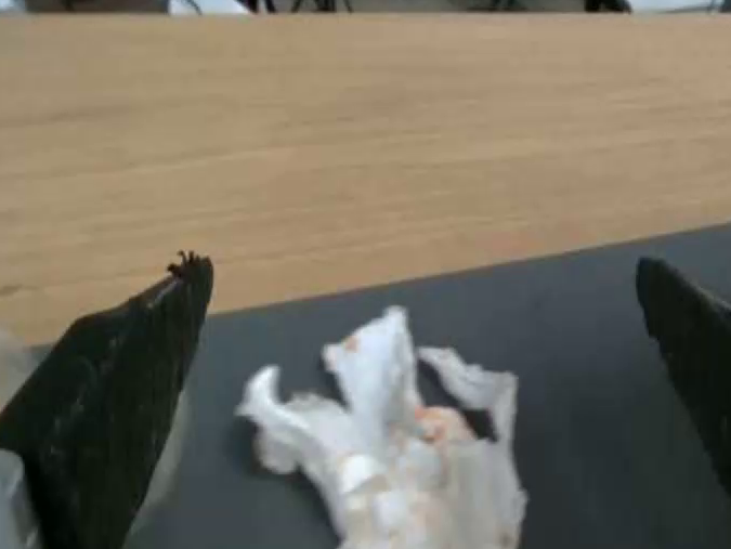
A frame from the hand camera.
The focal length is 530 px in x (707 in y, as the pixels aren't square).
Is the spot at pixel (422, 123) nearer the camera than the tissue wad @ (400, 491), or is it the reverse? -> the tissue wad @ (400, 491)
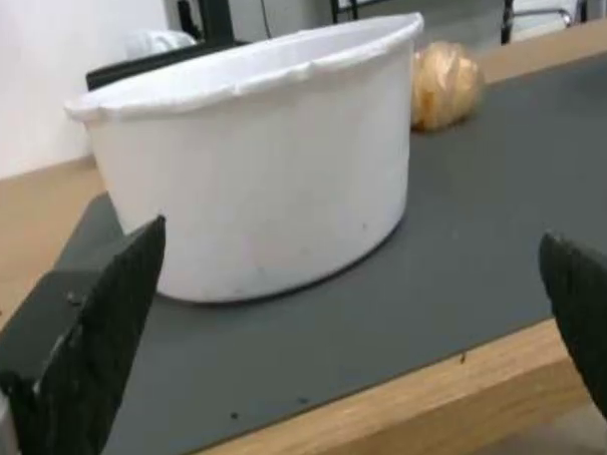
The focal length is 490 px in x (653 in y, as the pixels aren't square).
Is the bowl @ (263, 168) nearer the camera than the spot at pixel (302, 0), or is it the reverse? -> the bowl @ (263, 168)
